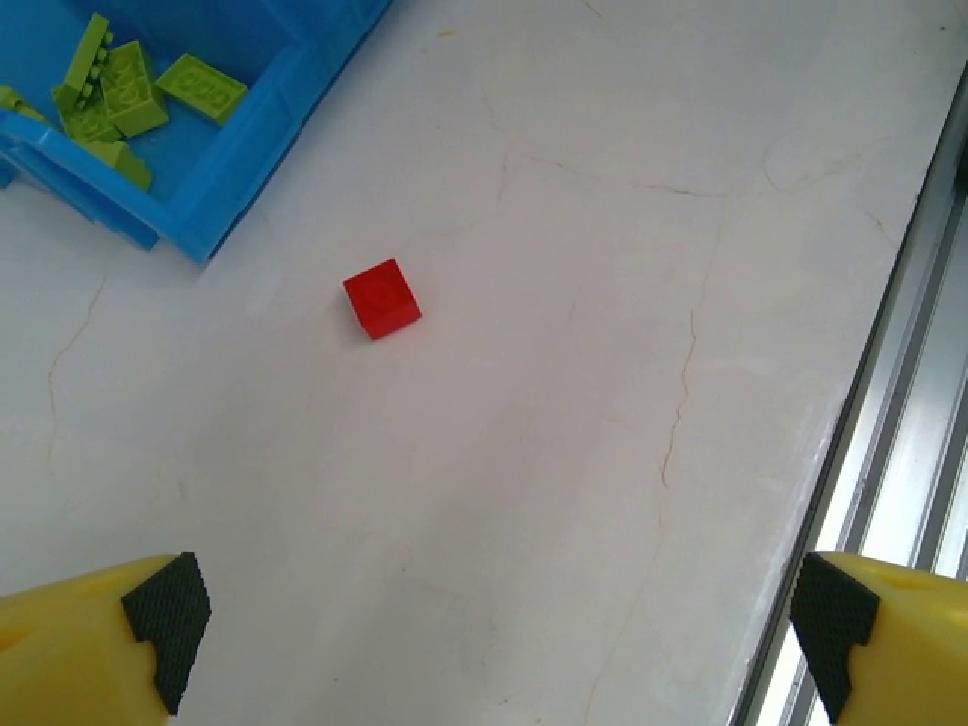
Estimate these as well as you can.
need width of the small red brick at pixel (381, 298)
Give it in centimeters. Roughly 3.1 centimeters
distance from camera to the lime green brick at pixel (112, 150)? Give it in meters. Roughly 0.367 meters
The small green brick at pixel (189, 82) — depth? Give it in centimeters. Roughly 40.3 centimeters
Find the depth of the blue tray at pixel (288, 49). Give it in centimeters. Roughly 35.0 centimeters
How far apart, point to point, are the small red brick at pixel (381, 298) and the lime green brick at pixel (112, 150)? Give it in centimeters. Roughly 20.8 centimeters
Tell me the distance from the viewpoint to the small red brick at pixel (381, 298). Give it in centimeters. Roughly 31.8 centimeters
